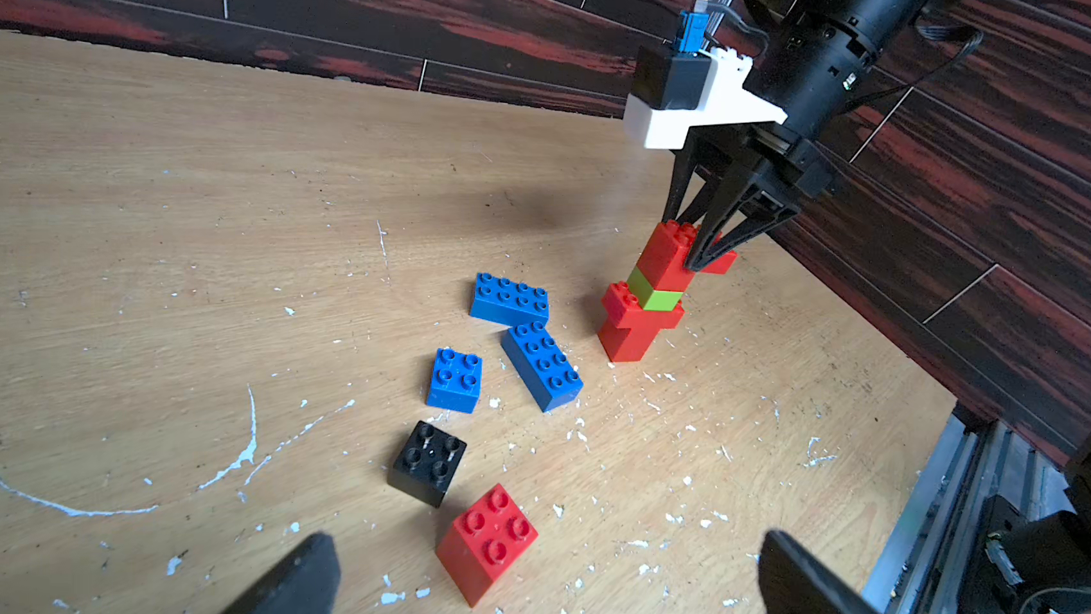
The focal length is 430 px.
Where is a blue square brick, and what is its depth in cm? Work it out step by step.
Location: (455, 379)
Endpoints: (431, 376), (480, 385)
Span in the image = sqrt((480 - 431)^2 + (385 - 376)^2) = 50 px
Real span ≈ 3.2 cm
Distance from the camera = focal length * real span / span in the image = 430 * 3.2 / 50 = 27.5 cm
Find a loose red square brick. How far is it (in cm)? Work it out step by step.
Location: (487, 541)
Endpoints: (451, 576), (519, 508)
Span in the image = sqrt((519 - 451)^2 + (576 - 508)^2) = 96 px
Real span ≈ 4.7 cm
Distance from the camera = focal length * real span / span in the image = 430 * 4.7 / 96 = 21.1 cm
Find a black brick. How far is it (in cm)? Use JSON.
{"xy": [428, 461], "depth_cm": 23.8}
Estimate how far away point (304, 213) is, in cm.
35.5
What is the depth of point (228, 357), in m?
0.254
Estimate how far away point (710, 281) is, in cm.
55.3
